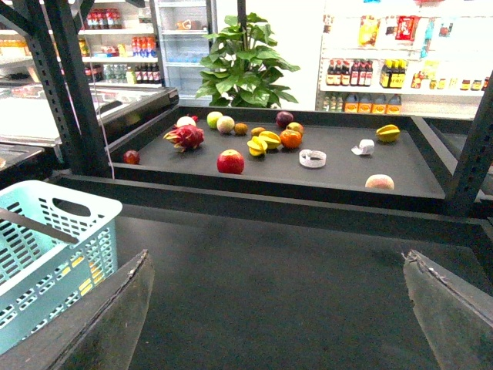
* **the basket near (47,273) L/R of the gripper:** left
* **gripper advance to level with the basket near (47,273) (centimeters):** 22.9
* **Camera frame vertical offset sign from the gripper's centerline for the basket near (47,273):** down
